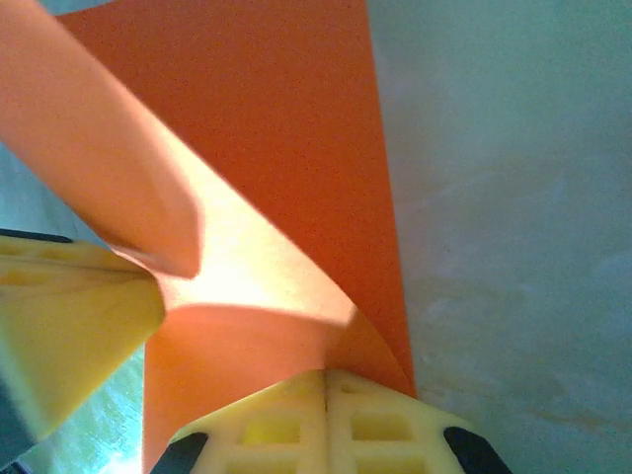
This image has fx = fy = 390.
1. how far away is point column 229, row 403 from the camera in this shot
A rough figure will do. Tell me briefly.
12 centimetres, roughly.
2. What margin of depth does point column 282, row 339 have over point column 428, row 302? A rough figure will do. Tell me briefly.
by 2 centimetres
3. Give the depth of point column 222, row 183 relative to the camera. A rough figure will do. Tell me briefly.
Estimated at 9 centimetres.
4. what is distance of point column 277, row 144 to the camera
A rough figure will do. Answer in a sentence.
Its depth is about 8 centimetres.
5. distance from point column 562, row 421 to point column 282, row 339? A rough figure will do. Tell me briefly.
roughly 6 centimetres
